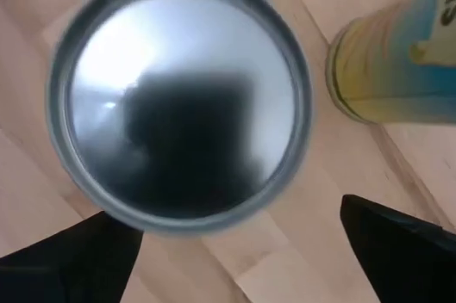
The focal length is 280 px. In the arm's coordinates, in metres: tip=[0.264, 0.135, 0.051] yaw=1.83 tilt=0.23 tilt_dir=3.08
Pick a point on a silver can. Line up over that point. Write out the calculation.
Silver can: pixel (180, 108)
Going straight down, the gripper lands at: (230, 171)
Gap right in the image ≈ -0.023 m
Gap up in the image ≈ 0.036 m
Image right, in the arm's axes = (cos(yaw), sin(yaw)) = (cos(1.83), sin(1.83)) = (-0.256, 0.967)
Image up, in the arm's axes = (-sin(yaw), cos(yaw)) = (-0.967, -0.256)
Move = gap right × image right + gap up × image up = -0.023 × (-0.256, 0.967) + 0.036 × (-0.967, -0.256) = (-0.029, -0.031) m
Target = tip + move = (0.264, 0.135) + (-0.029, -0.031) = (0.235, 0.104) m
Length of the move = √((-0.029)² + (-0.031)²) = 0.042 m
Already lined up (within 0.02 m)? 0.042 ≥ 0.02, so no
